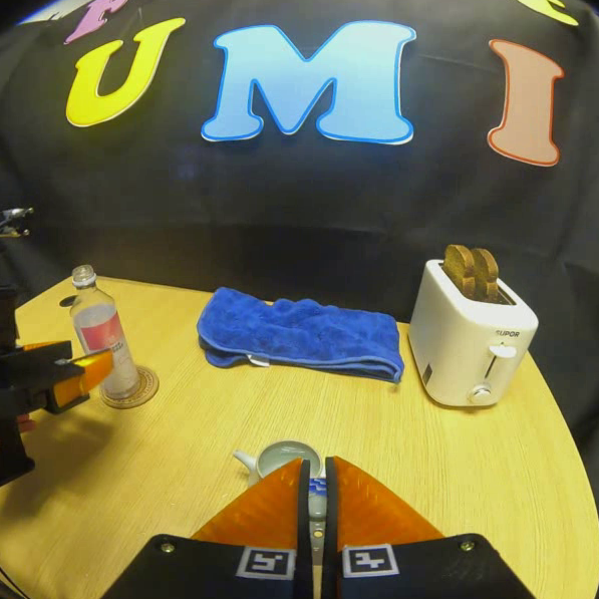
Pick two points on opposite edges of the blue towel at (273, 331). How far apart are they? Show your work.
Actual span ~ 33.2 cm
Edges: (197, 325), (398, 343)
Apparent span = sqrt((398 - 197)**2 + (343 - 325)**2) = 202 px
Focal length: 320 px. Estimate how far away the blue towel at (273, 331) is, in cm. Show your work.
Distance = focal length * actual span / apparent span = 320 * 33.2 / 202 = 52.6 cm
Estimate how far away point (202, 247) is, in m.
0.602
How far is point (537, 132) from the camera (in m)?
0.361
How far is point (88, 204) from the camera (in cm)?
56.0
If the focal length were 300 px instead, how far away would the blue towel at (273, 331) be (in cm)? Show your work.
Distance = focal length * actual span / apparent span = 300 * 33.2 / 202 = 49.3 cm
